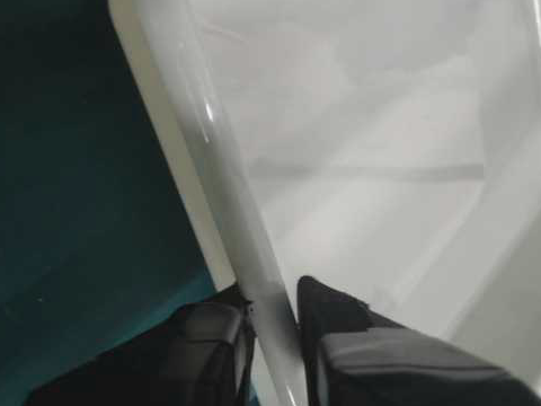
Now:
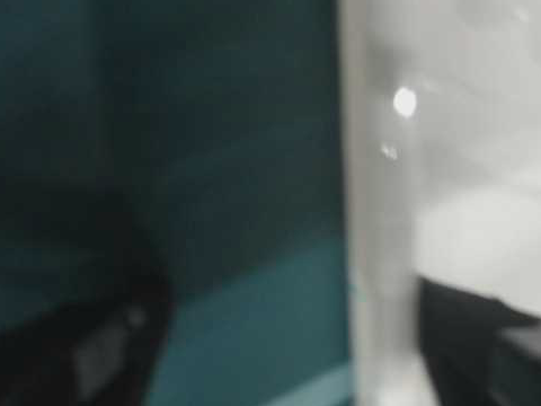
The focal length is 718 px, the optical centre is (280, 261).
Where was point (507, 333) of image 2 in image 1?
on the gripper
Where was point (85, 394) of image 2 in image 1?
on the gripper
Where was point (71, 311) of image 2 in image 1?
on the gripper
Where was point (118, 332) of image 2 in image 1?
on the gripper
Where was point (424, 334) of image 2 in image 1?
on the gripper
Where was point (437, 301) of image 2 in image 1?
on the gripper
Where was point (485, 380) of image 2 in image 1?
on the gripper
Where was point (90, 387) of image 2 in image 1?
on the gripper
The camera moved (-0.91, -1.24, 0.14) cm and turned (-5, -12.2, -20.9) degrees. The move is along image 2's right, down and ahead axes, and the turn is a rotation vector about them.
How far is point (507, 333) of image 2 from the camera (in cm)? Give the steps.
Same point in image 1: it moves with the camera, so can't triangulate
Estimated depth ≈ 12.3 cm
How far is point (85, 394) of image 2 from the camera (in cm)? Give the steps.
Same point in image 1: it moves with the camera, so can't triangulate
Estimated depth ≈ 12.7 cm
